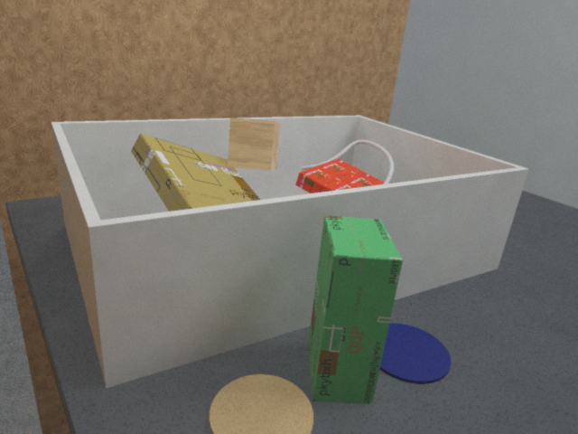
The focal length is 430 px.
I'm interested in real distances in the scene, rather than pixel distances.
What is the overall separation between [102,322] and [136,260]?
0.212 feet

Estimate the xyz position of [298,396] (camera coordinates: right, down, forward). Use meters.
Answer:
(0.009, 0.174, 0.420)

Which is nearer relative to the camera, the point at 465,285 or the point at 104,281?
the point at 104,281

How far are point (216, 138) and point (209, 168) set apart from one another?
0.194m

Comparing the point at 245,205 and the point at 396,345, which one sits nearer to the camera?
the point at 245,205

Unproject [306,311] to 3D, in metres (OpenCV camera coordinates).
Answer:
(0.021, 0.112, 0.516)

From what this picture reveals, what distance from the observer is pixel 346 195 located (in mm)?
477

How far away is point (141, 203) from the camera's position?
76.8 cm

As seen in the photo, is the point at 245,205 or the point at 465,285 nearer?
the point at 245,205

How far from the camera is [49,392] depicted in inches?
43.11

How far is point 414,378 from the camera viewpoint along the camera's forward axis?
1.496 feet

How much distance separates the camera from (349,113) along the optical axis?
134.1cm

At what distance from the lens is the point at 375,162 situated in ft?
2.997

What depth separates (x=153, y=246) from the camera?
1.257 ft

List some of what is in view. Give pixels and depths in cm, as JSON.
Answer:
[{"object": "box", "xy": [351, 308], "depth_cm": 37.8}, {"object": "block", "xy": [254, 144], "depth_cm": 65.4}, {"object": "coaster", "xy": [414, 355], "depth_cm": 48.9}]

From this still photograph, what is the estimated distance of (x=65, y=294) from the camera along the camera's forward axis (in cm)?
54.6

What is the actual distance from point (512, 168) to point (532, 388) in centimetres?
31.5

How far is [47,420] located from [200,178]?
37.36 inches
